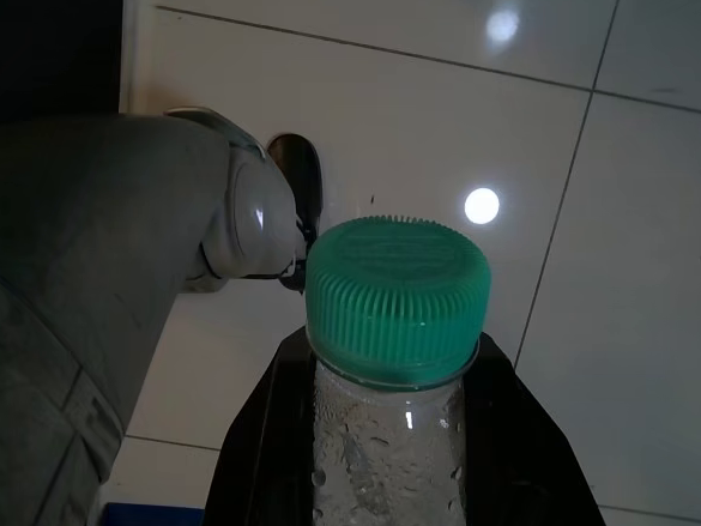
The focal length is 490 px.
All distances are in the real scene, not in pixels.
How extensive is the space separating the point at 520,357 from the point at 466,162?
276 millimetres

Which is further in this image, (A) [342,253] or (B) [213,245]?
(B) [213,245]

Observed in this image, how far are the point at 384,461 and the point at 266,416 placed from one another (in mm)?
20

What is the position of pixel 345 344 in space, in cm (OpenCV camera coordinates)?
(-0.1, 1.1, 6.8)

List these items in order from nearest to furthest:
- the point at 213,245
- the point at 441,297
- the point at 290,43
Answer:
the point at 441,297, the point at 213,245, the point at 290,43

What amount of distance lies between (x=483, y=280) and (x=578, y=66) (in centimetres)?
62.9

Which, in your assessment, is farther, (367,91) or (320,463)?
(367,91)

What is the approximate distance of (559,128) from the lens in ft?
2.002

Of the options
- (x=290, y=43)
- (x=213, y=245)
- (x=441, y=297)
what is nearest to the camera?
(x=441, y=297)

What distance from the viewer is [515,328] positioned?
0.666 m

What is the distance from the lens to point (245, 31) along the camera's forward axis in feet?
1.900

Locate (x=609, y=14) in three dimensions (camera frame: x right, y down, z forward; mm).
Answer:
(311, -298, 576)

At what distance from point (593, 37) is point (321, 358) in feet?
2.150

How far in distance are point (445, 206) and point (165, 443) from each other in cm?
51.8

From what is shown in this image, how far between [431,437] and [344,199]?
1.866ft

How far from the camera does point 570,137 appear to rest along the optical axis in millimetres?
613

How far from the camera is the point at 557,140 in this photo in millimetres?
613

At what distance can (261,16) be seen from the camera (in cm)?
57.5

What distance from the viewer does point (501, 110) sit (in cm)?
60.4

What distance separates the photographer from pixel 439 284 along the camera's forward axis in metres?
0.067

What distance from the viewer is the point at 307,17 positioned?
57.5cm

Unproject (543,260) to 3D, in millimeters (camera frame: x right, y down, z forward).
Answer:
(255, -4, 644)

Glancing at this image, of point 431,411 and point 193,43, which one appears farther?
point 193,43
